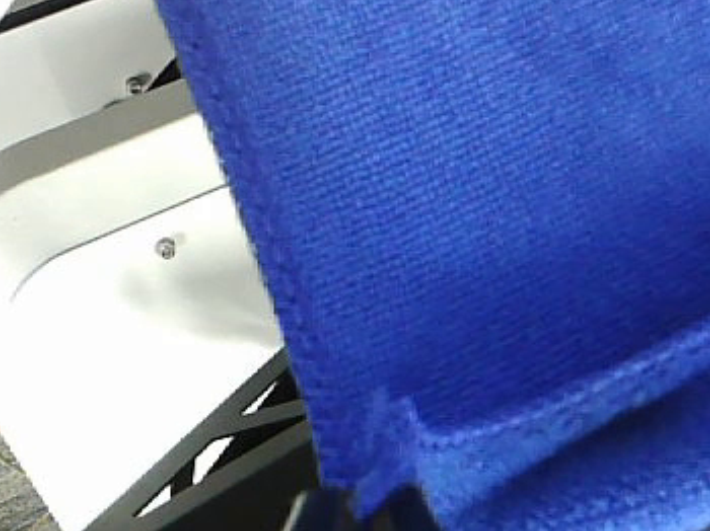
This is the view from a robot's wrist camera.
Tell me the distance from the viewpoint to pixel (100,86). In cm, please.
62.6 cm.
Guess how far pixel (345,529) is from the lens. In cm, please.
10.3 cm.
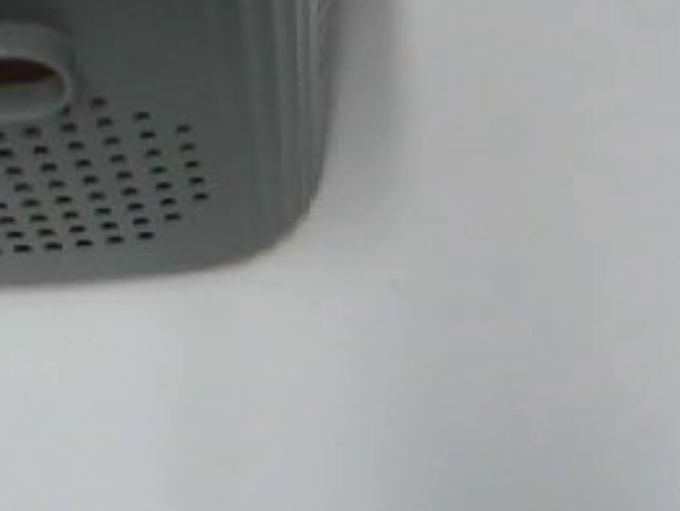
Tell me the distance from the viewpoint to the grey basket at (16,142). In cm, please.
35.0 cm.
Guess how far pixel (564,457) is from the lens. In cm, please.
41.8 cm.
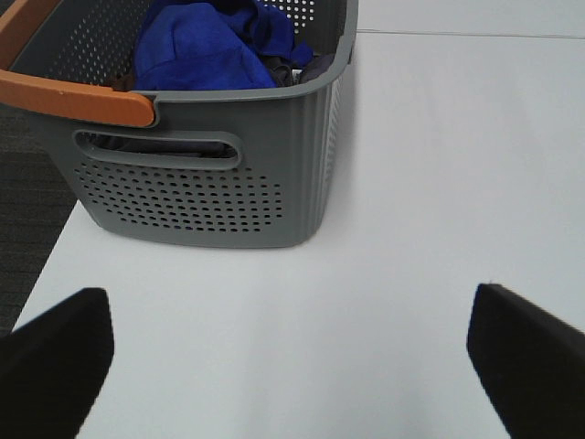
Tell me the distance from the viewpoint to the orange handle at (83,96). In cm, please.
28.4 cm.
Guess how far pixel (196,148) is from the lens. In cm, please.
33.2 cm.
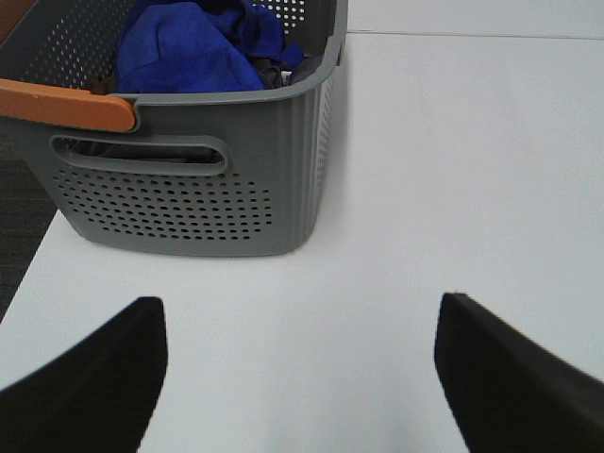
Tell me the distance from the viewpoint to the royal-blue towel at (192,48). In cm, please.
50.4 cm.
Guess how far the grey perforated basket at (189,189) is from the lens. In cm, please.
34.6 cm.
